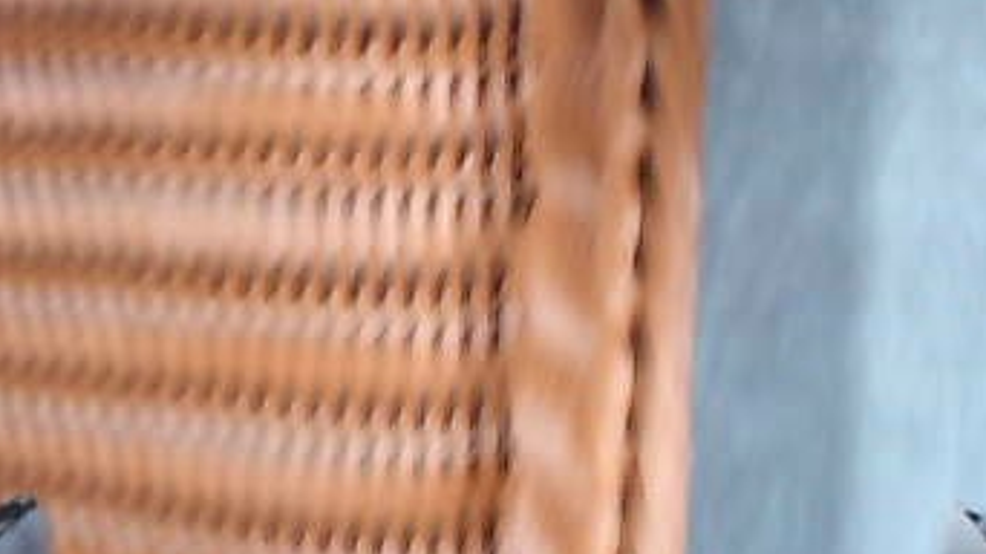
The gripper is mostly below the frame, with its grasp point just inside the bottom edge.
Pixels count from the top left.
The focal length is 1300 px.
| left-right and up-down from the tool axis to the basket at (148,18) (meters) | 0.066 to the left; 0.033 up |
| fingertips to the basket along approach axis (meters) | 0.118 |
